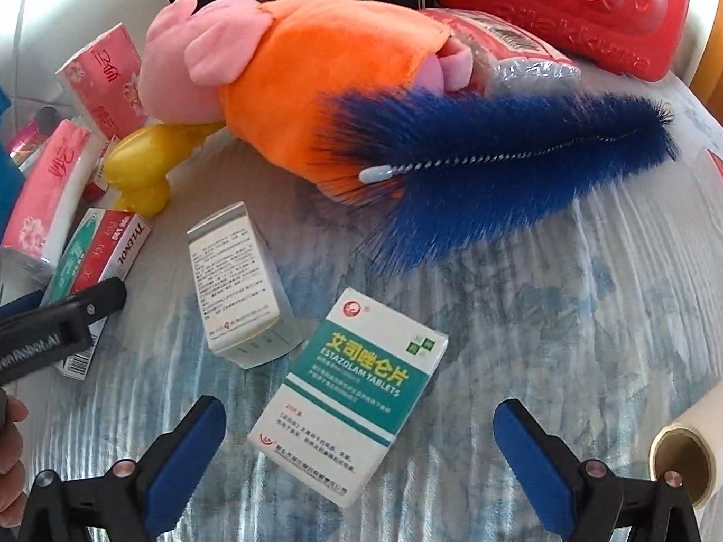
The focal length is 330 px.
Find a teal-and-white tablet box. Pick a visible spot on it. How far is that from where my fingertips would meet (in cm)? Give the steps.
Where the fingertips would meet: pixel (358, 395), depth: about 12.9 cm
Teal-and-white tablet box: pixel (357, 399), depth: about 8.9 cm
Ahead = object depth - fingertip depth = 8.9 - 12.9 = -4.0 cm
Right of the fingertips: about -0.1 cm
Down from the fingertips: about -1.0 cm
Straight-line distance = sqrt(ahead^2 + right^2 + down^2) = sqrt((-4.0)^2 + (-0.1)^2 + (-1.0)^2) = 4.1 cm
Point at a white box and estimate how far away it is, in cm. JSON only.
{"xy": [235, 287], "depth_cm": 11.5}
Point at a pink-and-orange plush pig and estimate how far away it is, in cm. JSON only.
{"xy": [304, 75], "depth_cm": 10.3}
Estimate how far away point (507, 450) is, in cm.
9.3
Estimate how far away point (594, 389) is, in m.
0.110
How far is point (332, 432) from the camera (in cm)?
8.6
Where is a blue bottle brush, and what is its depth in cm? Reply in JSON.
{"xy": [506, 160], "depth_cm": 12.1}
